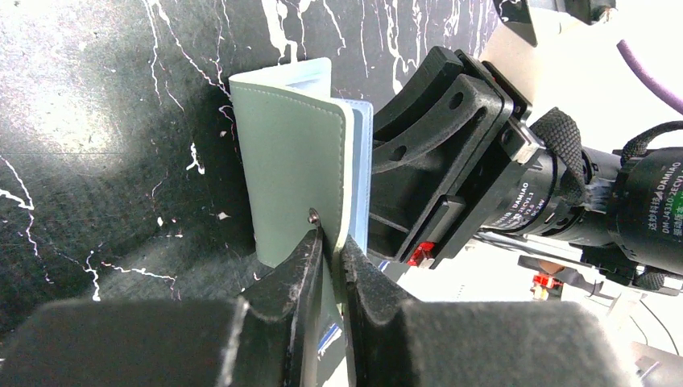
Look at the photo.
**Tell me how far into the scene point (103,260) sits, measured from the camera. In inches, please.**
Estimated at 5.4 in.

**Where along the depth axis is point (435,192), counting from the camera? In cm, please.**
About 16.3 cm.

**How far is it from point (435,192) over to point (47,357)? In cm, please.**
About 15.2 cm, straight-line.

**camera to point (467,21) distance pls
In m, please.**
Maybe 0.443 m.

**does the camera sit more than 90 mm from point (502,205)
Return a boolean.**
True

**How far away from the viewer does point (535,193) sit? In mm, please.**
I'd estimate 170 mm.

